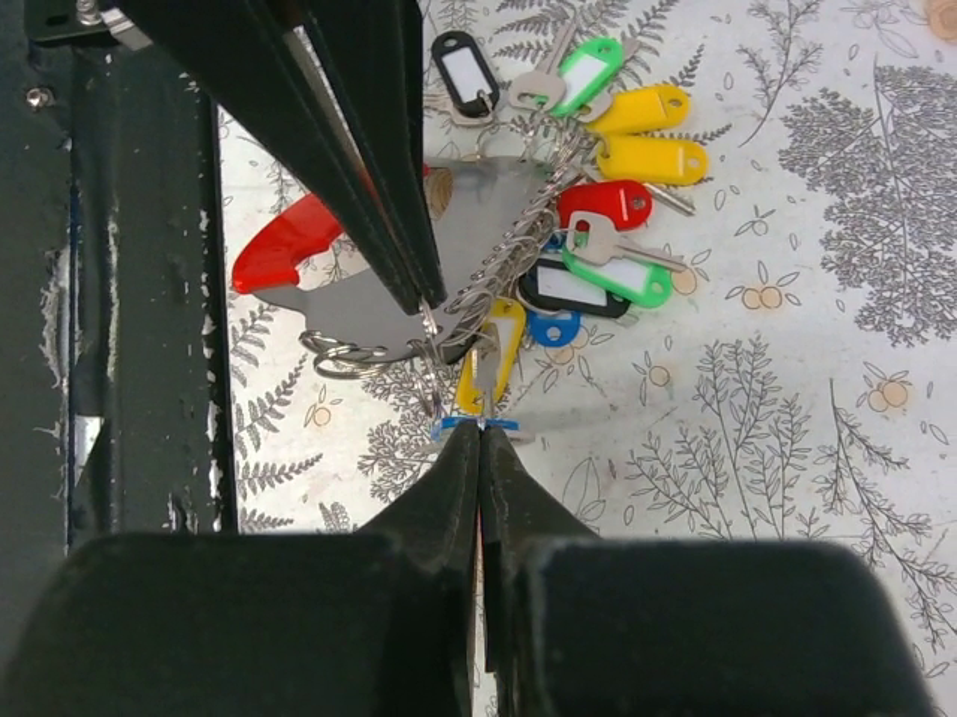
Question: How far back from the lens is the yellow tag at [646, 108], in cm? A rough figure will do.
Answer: 26

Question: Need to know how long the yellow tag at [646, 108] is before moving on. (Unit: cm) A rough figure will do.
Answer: 4

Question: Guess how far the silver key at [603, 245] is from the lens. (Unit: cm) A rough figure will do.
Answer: 25

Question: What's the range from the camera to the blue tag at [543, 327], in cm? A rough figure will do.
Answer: 24

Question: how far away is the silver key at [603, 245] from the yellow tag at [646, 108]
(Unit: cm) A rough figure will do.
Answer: 7

